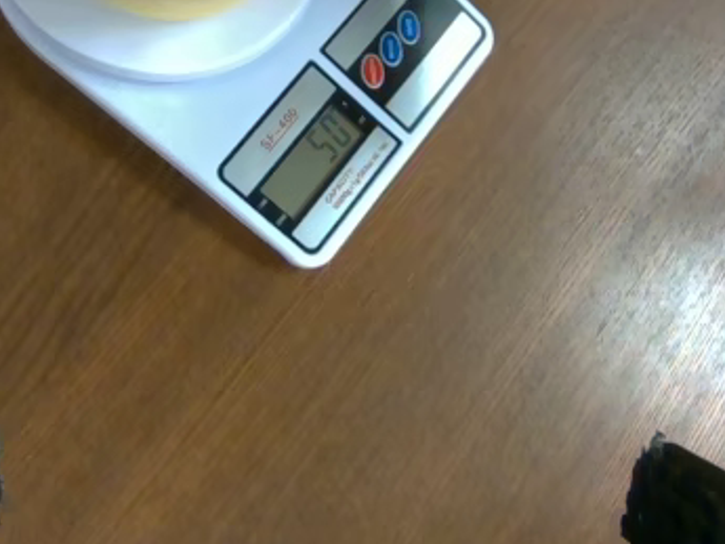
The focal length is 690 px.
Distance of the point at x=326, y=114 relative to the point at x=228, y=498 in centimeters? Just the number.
17.1

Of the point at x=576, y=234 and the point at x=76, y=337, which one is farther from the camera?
point at x=576, y=234

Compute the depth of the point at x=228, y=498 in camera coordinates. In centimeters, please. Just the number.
29.2

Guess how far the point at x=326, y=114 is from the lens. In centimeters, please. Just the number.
29.9

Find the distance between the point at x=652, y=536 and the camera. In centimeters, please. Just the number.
10.0

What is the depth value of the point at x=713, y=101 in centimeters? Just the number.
37.6

